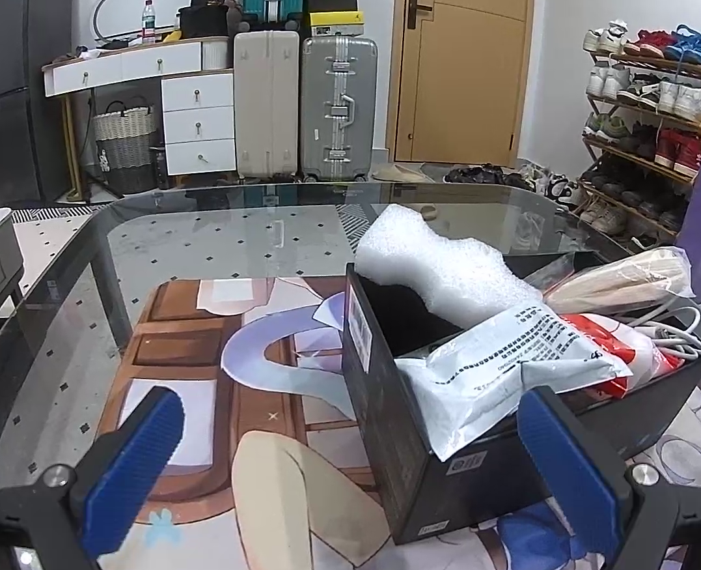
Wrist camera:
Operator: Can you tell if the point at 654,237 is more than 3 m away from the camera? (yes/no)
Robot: no
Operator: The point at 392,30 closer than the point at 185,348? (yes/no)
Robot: no
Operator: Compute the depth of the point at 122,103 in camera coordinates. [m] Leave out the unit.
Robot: 1.83
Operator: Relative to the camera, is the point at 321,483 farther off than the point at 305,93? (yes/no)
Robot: no
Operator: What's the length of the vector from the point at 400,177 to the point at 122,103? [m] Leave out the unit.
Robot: 1.64
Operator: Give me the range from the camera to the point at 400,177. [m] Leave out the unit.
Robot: 2.04
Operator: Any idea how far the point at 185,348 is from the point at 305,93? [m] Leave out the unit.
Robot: 1.67
